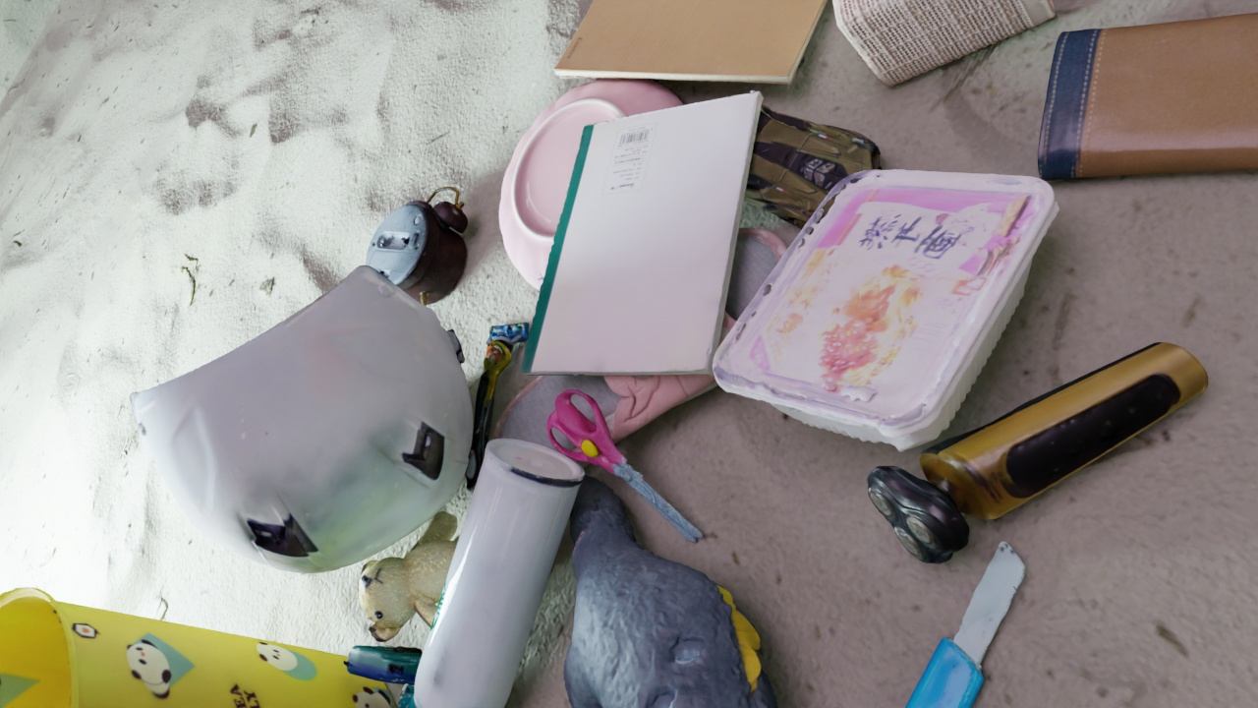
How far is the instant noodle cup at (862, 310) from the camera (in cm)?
50.0
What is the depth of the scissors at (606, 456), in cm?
59.2
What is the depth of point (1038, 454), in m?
0.424
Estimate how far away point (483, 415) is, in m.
0.716
